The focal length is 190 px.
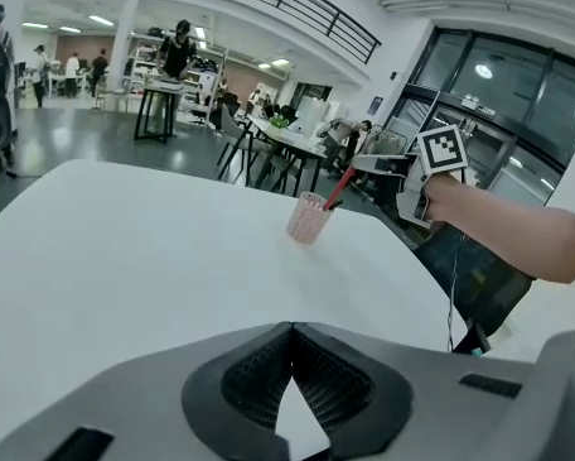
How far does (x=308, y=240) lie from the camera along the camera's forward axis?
1.540 feet

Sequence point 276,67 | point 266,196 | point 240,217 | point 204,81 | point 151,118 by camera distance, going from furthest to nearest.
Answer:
point 276,67 > point 204,81 > point 151,118 > point 266,196 > point 240,217

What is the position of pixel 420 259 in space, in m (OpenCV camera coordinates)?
(0.776, 0.172, 0.975)

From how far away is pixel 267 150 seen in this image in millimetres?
2249

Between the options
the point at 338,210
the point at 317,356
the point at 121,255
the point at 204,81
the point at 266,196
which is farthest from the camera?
the point at 204,81

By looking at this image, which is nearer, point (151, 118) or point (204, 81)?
point (151, 118)

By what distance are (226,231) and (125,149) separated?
2560mm

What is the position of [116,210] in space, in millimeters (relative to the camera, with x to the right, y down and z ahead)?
(-336, -39, 302)

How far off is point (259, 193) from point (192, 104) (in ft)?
14.681

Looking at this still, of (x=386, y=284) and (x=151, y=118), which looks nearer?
(x=386, y=284)

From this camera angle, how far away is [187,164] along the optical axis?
211.9cm

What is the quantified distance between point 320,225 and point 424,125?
4250 mm

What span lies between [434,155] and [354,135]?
13.476 ft

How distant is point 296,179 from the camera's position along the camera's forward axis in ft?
6.542

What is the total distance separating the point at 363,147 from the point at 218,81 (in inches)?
137.12

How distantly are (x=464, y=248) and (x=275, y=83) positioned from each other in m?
6.082

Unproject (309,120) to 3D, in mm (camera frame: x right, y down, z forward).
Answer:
(602, -3033, 4804)

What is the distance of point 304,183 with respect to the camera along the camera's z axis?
301.3 cm

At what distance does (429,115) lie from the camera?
291.5cm

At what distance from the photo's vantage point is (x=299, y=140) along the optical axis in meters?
1.841

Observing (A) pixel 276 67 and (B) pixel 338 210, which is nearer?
(B) pixel 338 210

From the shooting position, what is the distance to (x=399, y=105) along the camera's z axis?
3.501 meters

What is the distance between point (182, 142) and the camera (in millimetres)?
2626
